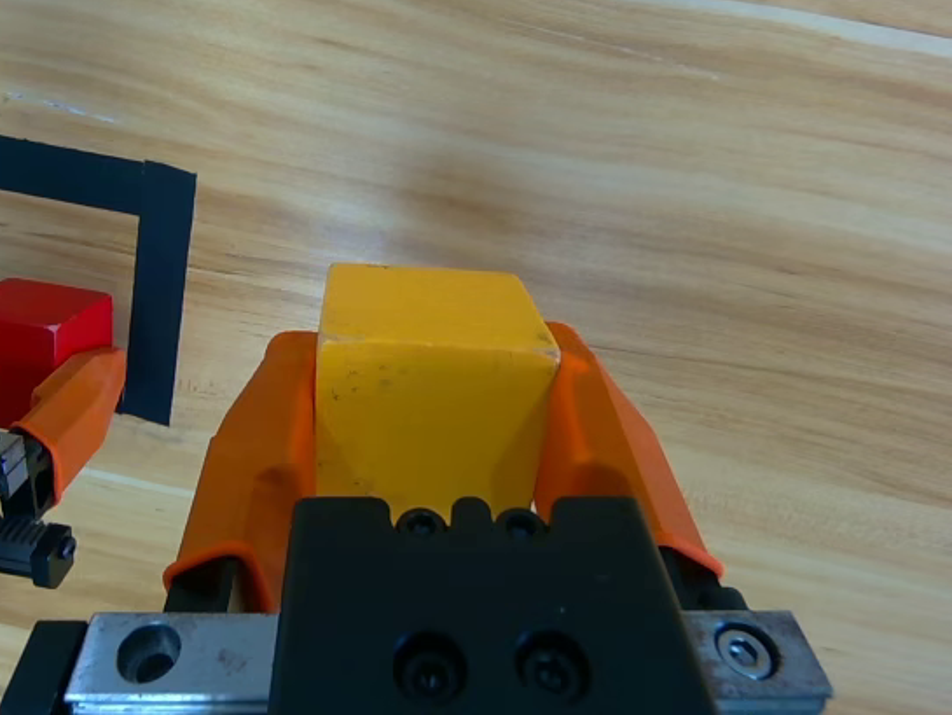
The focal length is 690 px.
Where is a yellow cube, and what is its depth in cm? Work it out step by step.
Pixel: (437, 360)
Edges: (317, 387), (545, 399)
Apparent size = sqrt((545 - 317)^2 + (399 - 387)^2) = 228 px
Physical size ≈ 4.1 cm
Depth = focal length * physical size / apparent size = 690 * 4.1 / 228 = 12.4 cm
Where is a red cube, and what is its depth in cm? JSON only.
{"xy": [6, 334], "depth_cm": 21.6}
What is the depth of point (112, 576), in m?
0.30
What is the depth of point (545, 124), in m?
0.23
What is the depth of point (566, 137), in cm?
23.1
